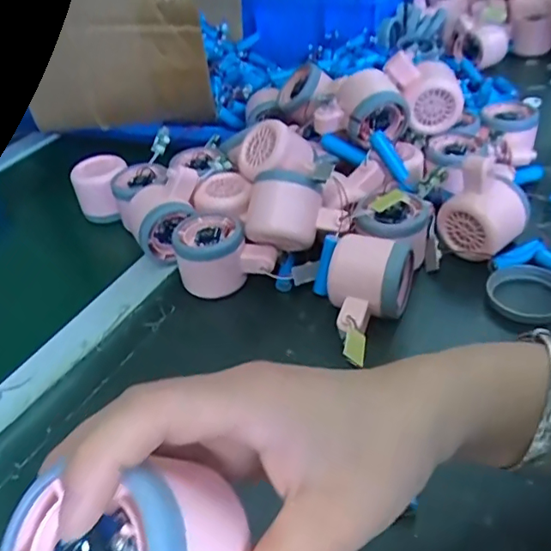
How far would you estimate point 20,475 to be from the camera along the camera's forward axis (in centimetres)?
34.5

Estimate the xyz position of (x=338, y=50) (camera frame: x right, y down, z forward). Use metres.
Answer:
(0.090, -0.322, 0.774)

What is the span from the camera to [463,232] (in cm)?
44.2

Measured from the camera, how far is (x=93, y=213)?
561 mm

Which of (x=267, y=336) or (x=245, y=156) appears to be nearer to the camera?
(x=267, y=336)

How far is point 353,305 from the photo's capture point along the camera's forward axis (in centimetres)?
38.7

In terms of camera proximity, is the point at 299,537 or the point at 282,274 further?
the point at 282,274

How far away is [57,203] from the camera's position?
737mm

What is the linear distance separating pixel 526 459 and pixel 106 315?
0.343 m

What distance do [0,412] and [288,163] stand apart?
11.63 inches

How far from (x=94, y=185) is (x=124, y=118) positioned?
0.129 metres

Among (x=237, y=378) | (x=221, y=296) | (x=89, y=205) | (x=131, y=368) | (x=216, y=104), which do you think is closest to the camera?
(x=237, y=378)

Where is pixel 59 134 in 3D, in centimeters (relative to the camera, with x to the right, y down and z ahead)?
(-30.0, -19.6, 75.4)

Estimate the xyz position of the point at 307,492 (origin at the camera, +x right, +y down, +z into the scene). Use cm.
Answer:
(1.0, 6.6, 16.5)

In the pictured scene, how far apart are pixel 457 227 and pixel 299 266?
0.134 metres

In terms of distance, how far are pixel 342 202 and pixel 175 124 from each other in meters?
0.280

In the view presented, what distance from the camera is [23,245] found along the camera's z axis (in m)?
0.725

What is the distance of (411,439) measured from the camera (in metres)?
0.176

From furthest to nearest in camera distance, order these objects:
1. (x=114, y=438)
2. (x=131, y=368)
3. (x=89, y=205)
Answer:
(x=89, y=205) > (x=131, y=368) > (x=114, y=438)

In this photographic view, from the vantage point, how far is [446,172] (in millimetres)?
468

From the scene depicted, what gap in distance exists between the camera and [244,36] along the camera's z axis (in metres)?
0.884

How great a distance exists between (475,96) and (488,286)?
368mm

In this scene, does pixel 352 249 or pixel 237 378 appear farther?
pixel 352 249
